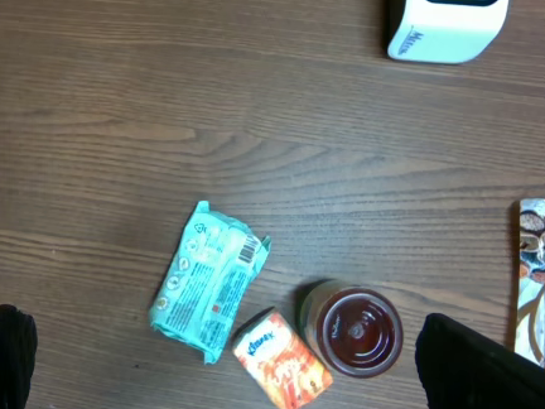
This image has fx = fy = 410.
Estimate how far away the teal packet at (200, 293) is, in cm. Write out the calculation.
Actual size ≈ 11.5 cm
Edge pixels: (179, 340), (236, 220)
Apparent size = √((236 − 179)² + (340 − 220)²) = 133 px
Distance = focal length × actual size / apparent size = 410 × 11.5 / 133 = 35.5 cm
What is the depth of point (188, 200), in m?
0.395
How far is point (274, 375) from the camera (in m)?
0.344
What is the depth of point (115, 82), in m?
0.415
